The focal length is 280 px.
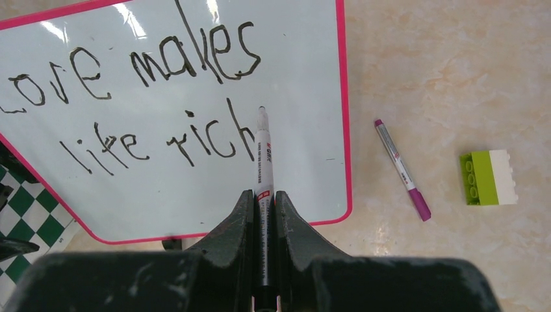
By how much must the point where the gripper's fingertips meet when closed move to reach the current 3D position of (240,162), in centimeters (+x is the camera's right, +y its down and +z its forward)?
(-3.3, -1.6, 14.5)

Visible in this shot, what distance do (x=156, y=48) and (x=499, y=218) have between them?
42.3 cm

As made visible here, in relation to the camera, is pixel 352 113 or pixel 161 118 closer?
pixel 161 118

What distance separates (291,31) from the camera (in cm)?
21.2

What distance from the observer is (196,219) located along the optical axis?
352mm

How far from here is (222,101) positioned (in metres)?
0.252

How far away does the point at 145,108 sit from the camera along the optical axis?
0.259 m

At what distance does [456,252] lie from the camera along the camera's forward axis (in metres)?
0.344

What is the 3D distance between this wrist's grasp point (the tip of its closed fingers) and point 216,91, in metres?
0.134

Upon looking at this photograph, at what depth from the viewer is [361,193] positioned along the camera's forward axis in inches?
14.62

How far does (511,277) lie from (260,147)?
368 mm

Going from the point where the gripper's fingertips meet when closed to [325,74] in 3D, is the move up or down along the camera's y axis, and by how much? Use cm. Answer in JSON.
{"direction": "up", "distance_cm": 8.9}

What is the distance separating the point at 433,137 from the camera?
1.211 feet

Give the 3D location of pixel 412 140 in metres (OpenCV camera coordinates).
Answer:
(0.182, -0.023, 0.372)

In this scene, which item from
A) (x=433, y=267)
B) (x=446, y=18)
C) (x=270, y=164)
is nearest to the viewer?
(x=433, y=267)

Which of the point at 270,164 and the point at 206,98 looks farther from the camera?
the point at 206,98

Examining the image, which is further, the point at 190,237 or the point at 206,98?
the point at 190,237

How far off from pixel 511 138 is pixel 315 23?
31.9 cm

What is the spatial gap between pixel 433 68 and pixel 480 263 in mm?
258

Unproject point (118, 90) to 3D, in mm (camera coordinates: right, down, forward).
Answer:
(-140, -60, 248)

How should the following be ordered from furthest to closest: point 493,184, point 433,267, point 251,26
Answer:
point 493,184, point 251,26, point 433,267

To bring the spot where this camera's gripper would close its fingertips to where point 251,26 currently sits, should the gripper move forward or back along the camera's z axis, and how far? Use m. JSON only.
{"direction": "forward", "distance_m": 0.062}

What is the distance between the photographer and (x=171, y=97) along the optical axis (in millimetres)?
251

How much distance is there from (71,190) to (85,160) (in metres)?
0.059

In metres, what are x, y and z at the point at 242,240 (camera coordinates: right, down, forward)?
(-0.010, 0.024, 0.083)

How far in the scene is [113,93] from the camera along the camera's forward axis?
0.821 ft

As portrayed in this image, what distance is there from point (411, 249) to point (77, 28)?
16.32 inches
